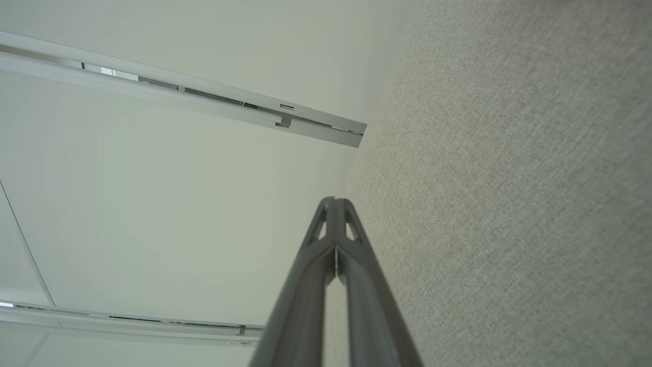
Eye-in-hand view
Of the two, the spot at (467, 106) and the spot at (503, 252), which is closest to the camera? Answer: The spot at (503, 252).
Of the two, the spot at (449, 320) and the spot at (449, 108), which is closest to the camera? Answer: The spot at (449, 320).
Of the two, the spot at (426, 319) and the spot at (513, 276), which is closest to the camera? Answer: The spot at (513, 276).
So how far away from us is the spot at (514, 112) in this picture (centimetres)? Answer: About 16.0 cm.
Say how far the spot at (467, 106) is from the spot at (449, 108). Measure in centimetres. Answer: About 2.2 cm.
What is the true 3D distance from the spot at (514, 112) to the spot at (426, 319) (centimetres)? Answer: About 15.9 cm.
